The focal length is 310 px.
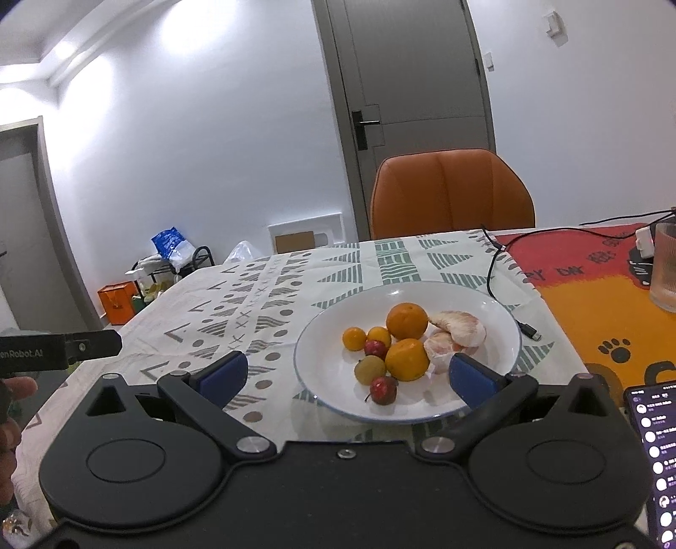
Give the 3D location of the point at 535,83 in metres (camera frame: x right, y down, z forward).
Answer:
(0.770, -0.796, 0.932)

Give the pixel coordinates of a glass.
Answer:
(666, 265)

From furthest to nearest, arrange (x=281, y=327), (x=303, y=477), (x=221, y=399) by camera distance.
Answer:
1. (x=281, y=327)
2. (x=221, y=399)
3. (x=303, y=477)

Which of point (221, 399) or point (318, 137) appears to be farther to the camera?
point (318, 137)

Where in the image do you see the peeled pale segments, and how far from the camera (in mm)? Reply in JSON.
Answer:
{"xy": [459, 327], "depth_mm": 265}

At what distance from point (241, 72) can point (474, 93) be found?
1.372 meters

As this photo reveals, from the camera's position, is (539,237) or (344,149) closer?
(539,237)

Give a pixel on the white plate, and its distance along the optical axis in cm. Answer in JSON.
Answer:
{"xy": [321, 392], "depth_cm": 24.0}

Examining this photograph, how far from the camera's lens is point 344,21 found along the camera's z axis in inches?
53.42

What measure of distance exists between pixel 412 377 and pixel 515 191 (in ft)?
2.422

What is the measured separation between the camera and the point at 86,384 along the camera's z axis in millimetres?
322

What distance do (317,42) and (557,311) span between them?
1823mm

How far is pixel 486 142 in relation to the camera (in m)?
1.576

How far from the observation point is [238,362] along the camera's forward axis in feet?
0.396

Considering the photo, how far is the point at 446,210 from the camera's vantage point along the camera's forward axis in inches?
33.81

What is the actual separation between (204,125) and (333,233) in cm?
108.7

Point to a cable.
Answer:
(489,272)

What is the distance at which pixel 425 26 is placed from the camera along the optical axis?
4.360ft

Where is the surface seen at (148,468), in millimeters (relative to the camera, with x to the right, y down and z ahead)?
(-37, 35, 42)

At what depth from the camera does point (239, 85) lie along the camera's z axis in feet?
5.086

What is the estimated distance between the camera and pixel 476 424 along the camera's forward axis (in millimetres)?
62
